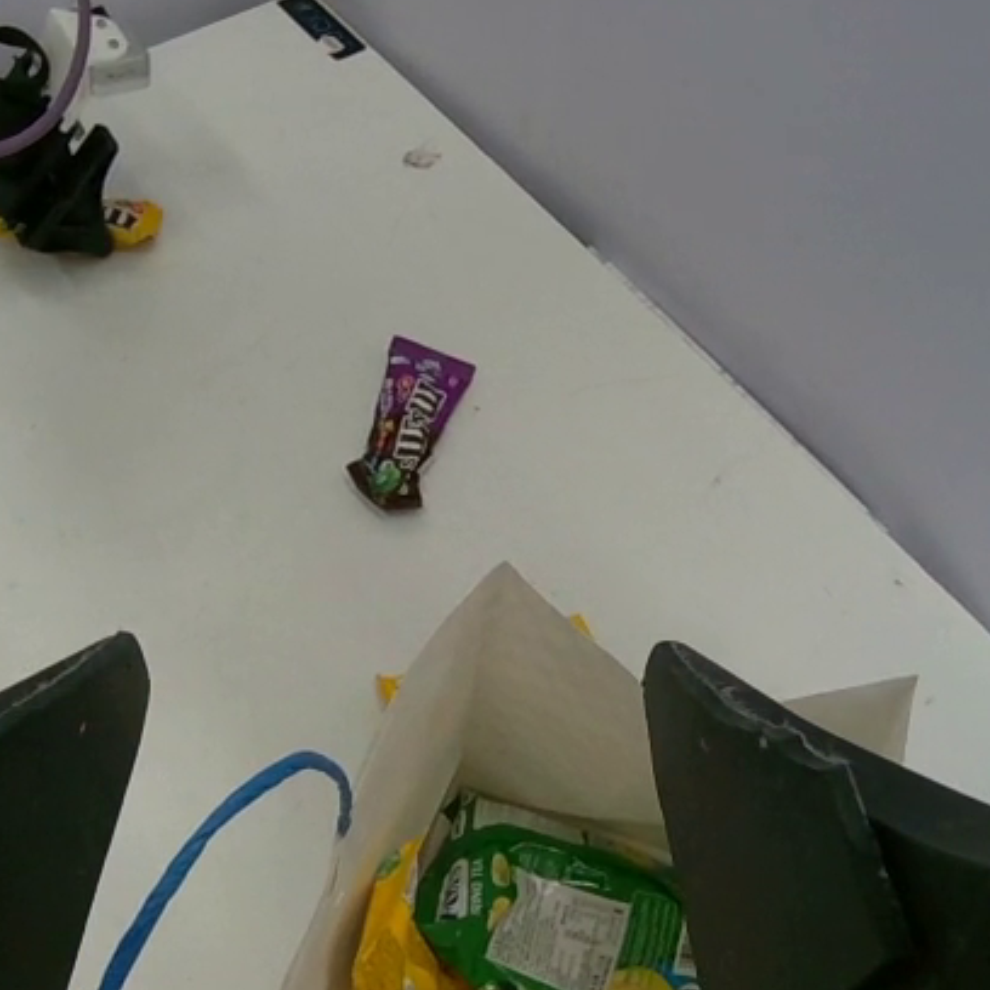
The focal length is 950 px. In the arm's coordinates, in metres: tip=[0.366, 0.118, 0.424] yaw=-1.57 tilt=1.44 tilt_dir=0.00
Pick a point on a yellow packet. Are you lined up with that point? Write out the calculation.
Yellow packet: at (399, 986)
Where the gripper would land, going straight down: (387, 941)
Gap right in the image ≈ 0.005 m
Gap up in the image ≈ -0.013 m
Image right, in the arm's axes = (cos(yaw), sin(yaw)) = (cos(-1.57), sin(-1.57)) = (0.001, -1.000)
Image up, in the arm's axes = (-sin(yaw), cos(yaw)) = (1.000, 0.001)
Move = gap right × image right + gap up × image up = 0.005 × (0.001, -1.000) + (-0.013) × (1.000, 0.001) = (-0.013, -0.005) m
Target = tip + move = (0.366, 0.118) + (-0.013, -0.005) = (0.353, 0.113) m
Length of the move = √((-0.013)² + (-0.005)²) = 0.014 m
Lined up (within 0.02 m)? 0.014 < 0.02, so yes
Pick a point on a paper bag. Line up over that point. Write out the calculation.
Paper bag: at (561, 748)
Where the gripper would land, going straight down: (387, 941)
Gap right in the image ≈ 0.070 m
Gap up in the image ≈ 0.076 m
Image right, in the arm's axes = (cos(yaw), sin(yaw)) = (cos(-1.57), sin(-1.57)) = (0.001, -1.000)
Image up, in the arm's axes = (-sin(yaw), cos(yaw)) = (1.000, 0.001)
Move = gap right × image right + gap up × image up = 0.070 × (0.001, -1.000) + 0.076 × (1.000, 0.001) = (0.076, -0.070) m
Target = tip + move = (0.366, 0.118) + (0.076, -0.070) = (0.442, 0.048) m
Length of the move = √(0.076² + (-0.070)²) = 0.103 m
Lined up before the move (within 0.02 m)? 0.103 ≥ 0.02, so no
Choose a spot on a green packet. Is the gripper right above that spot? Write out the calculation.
Green packet: at (544, 918)
Where the gripper would land, going straight down: (387, 941)
Gap right in the image ≈ 0.074 m
Gap up in the image ≈ 0.025 m
Image right, in the arm's axes = (cos(yaw), sin(yaw)) = (cos(-1.57), sin(-1.57)) = (0.001, -1.000)
Image up, in the arm's axes = (-sin(yaw), cos(yaw)) = (1.000, 0.001)
Move = gap right × image right + gap up × image up = 0.074 × (0.001, -1.000) + 0.025 × (1.000, 0.001) = (0.025, -0.074) m
Target = tip + move = (0.366, 0.118) + (0.025, -0.074) = (0.391, 0.044) m
Length of the move = √(0.025² + (-0.074)²) = 0.078 m
Lined up (within 0.02 m)? 0.078 ≥ 0.02, so no
